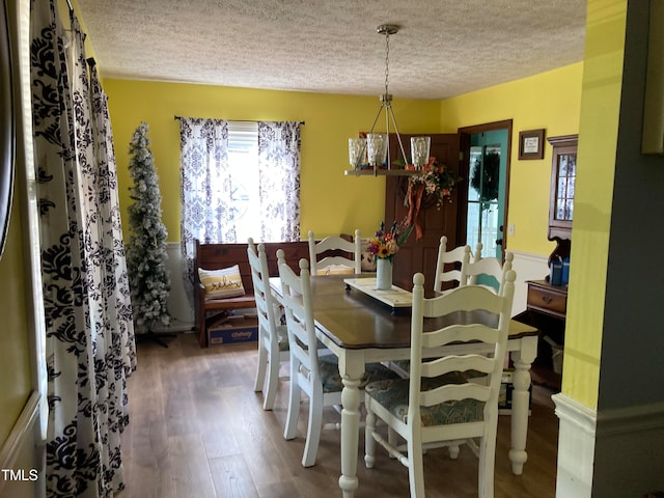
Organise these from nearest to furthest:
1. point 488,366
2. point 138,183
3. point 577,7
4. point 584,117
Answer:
point 584,117
point 488,366
point 577,7
point 138,183

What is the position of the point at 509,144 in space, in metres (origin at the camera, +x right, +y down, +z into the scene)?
(1.68, -0.99, 5.17)

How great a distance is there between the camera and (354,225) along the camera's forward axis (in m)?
6.07

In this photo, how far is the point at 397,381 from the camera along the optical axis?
8.94 feet

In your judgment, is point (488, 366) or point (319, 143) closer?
point (488, 366)

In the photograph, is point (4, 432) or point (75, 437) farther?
point (75, 437)

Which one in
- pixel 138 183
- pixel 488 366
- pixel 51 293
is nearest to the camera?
pixel 51 293

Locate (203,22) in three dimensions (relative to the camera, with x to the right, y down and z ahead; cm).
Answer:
(-77, -136, 328)

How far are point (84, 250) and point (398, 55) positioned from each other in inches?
115

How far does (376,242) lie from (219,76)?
2.66m

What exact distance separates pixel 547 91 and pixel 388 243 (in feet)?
8.17

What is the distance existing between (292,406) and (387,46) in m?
2.47

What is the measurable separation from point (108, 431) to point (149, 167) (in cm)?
292

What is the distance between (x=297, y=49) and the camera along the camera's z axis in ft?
12.8

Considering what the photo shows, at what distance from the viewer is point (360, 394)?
8.80 feet

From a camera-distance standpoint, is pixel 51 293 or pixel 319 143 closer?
pixel 51 293

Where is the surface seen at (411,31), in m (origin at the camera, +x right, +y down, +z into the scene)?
(0.50, -1.36, 3.42)

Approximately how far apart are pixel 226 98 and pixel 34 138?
400 cm

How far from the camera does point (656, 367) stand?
4.73 ft

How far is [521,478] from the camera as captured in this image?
2.80 metres

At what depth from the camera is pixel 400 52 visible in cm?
396

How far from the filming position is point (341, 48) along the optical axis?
3859mm

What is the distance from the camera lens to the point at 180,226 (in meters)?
5.44
